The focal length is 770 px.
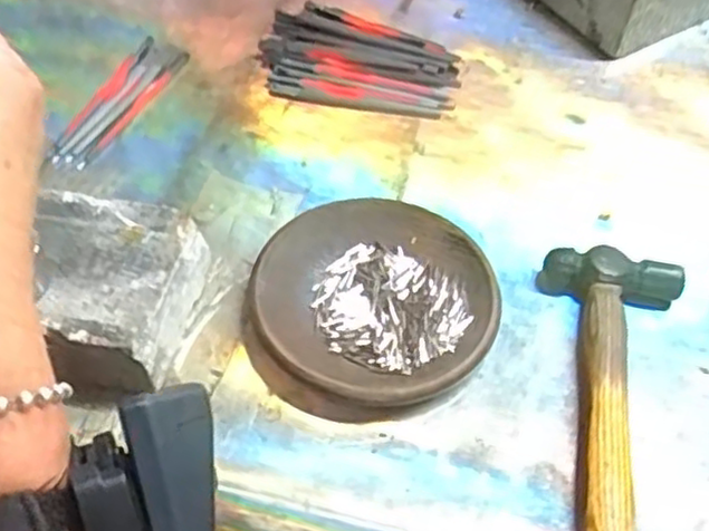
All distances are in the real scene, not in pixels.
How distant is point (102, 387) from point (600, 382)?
0.22 m

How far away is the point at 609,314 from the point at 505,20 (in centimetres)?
25.8

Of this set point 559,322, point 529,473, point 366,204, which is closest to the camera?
point 529,473

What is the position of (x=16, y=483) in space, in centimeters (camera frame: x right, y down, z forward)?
(-10.2, 6.6, 23.1)

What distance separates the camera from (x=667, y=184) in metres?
0.42

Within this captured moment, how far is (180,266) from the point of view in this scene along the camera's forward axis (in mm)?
345

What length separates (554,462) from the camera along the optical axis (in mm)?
319

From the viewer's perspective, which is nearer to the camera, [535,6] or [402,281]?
[402,281]

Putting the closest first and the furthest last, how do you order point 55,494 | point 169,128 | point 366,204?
point 55,494
point 366,204
point 169,128

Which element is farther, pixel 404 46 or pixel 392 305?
pixel 404 46

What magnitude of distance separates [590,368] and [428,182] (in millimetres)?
146

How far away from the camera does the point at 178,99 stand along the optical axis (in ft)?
1.56

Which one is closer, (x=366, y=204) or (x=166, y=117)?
(x=366, y=204)

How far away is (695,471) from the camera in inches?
12.65

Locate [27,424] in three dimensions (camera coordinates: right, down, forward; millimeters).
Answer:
(-100, 49, 236)

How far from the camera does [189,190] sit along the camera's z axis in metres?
0.43

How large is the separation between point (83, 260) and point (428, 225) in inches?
6.49

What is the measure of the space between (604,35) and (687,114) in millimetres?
76

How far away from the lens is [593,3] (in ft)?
1.64

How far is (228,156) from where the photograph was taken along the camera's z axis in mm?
443

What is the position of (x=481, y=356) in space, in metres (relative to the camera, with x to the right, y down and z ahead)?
(0.058, 0.042, 0.350)

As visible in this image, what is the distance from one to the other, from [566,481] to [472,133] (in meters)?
0.22

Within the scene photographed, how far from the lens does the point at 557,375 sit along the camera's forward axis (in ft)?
1.13
